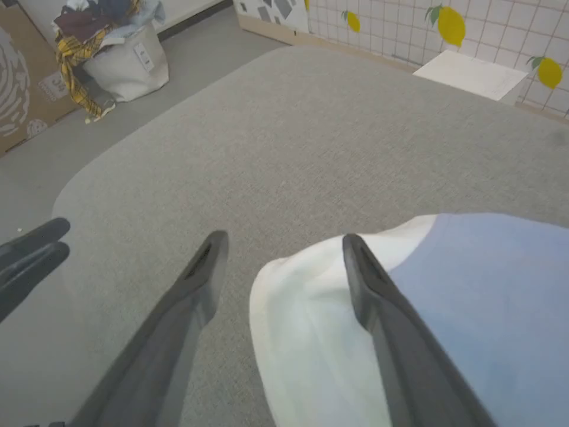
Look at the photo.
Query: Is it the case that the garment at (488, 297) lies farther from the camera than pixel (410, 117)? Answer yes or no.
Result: no
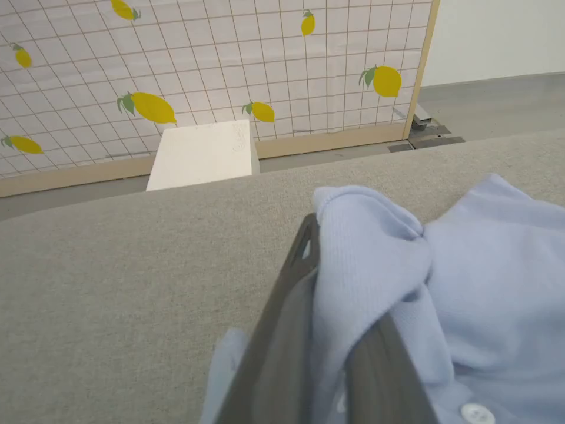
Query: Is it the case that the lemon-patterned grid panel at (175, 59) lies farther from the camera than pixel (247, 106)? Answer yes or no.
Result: no
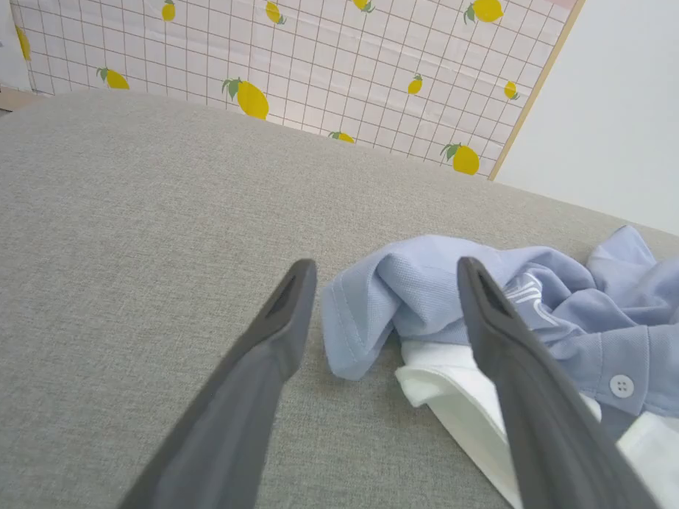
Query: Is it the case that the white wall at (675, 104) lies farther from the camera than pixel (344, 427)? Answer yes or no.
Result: yes
